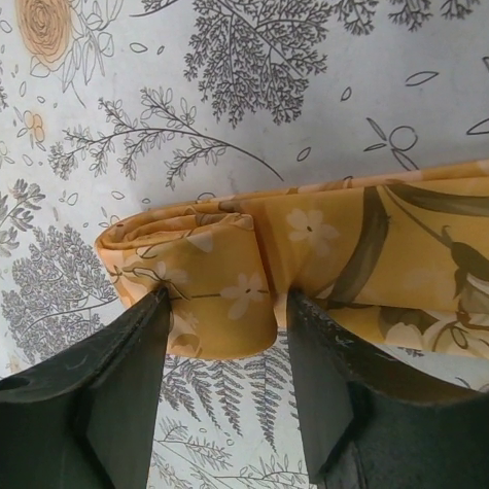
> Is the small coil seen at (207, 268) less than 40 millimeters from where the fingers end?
yes
